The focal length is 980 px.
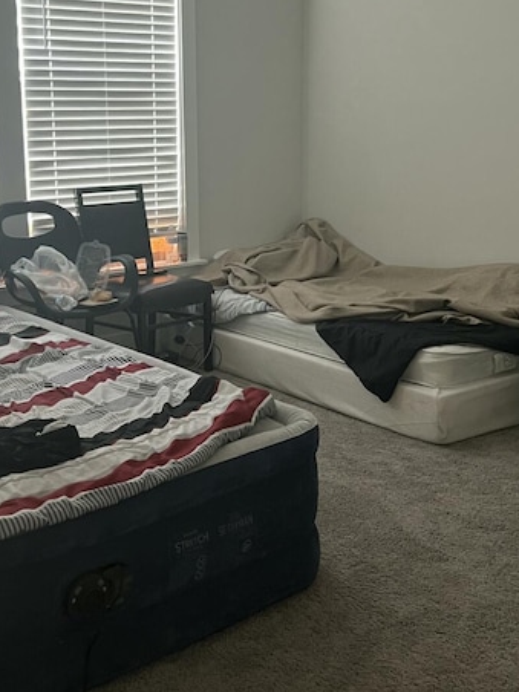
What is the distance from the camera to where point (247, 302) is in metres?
4.62

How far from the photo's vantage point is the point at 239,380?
458 cm

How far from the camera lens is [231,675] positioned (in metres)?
2.33

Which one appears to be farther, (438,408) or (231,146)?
(231,146)

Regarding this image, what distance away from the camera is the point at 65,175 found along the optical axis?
15.5 ft

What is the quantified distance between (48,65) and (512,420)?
2.66 m

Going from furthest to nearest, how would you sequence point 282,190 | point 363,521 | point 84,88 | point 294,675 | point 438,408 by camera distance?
point 282,190
point 84,88
point 438,408
point 363,521
point 294,675

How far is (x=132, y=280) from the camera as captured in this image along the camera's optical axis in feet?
14.4

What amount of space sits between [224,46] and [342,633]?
350 centimetres

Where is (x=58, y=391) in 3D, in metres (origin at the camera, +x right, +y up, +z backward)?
(-0.61, -0.13, -3.00)

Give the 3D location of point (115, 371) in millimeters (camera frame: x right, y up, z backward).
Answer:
(-463, -79, -3170)

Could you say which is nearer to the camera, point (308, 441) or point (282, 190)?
point (308, 441)

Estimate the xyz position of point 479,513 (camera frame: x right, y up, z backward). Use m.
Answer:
(0.71, -0.54, -3.20)

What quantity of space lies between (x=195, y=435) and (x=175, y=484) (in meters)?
0.21

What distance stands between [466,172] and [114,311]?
1863mm

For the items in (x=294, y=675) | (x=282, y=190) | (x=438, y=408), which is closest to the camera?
(x=294, y=675)

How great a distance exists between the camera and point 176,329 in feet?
15.8

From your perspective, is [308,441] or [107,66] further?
[107,66]

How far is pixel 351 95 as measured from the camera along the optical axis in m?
5.25

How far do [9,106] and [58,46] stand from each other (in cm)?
39

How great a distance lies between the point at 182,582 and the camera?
2373mm

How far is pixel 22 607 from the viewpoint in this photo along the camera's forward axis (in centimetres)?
211

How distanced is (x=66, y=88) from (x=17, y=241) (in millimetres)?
856
